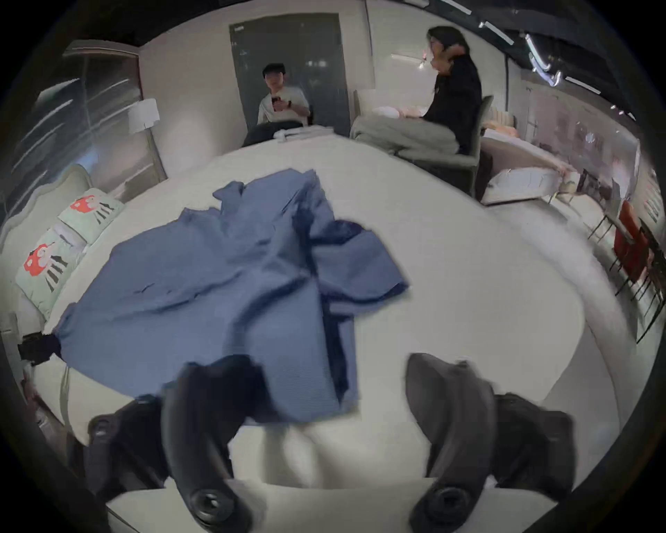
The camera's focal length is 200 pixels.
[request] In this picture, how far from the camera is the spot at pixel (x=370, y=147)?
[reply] 23.0 inches
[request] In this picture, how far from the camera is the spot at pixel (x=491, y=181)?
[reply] 36.4 inches
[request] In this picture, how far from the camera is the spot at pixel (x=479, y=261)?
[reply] 7.4 inches
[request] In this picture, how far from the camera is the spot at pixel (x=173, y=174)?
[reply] 79.3 inches
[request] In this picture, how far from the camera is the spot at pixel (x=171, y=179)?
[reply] 32.5 inches
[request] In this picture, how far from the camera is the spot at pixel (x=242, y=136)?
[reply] 82.8 inches
